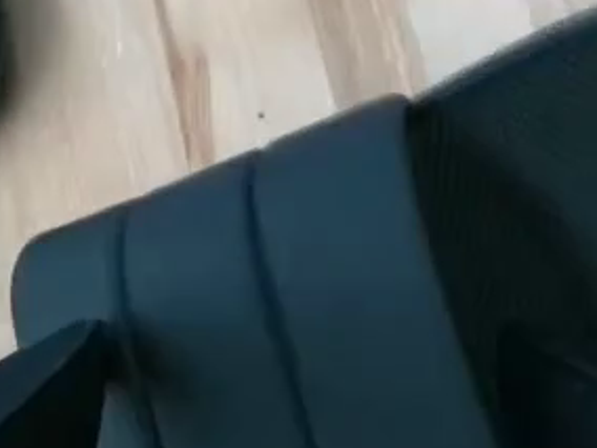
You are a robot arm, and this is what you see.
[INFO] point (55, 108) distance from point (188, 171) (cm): 6
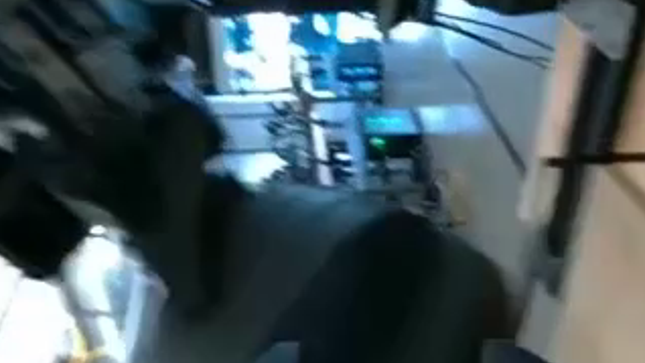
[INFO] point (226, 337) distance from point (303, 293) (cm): 4
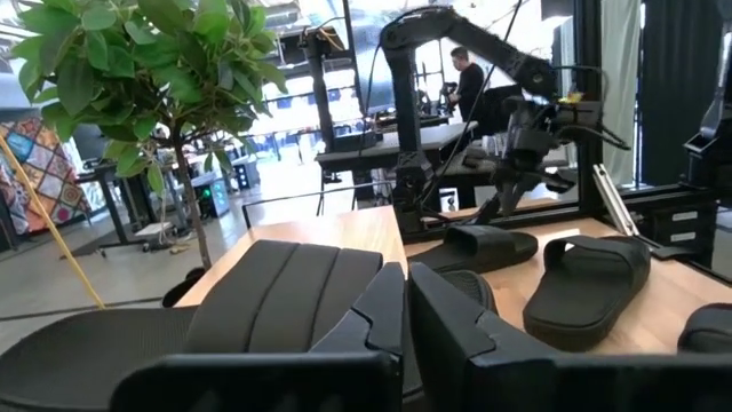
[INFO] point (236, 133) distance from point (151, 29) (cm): 12
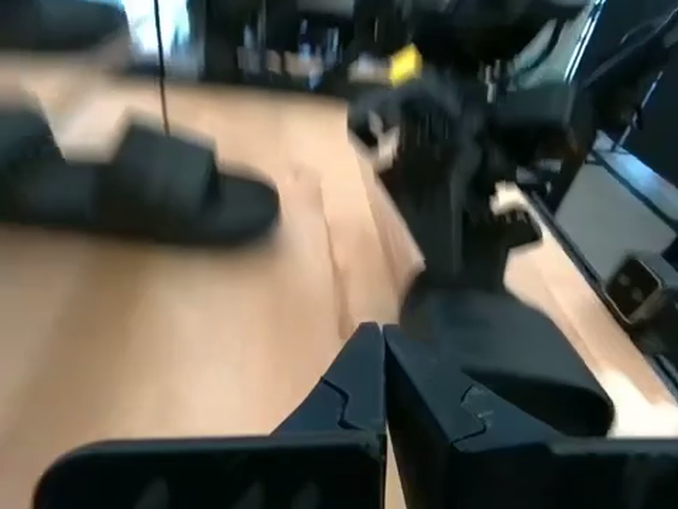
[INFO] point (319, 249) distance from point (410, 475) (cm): 33
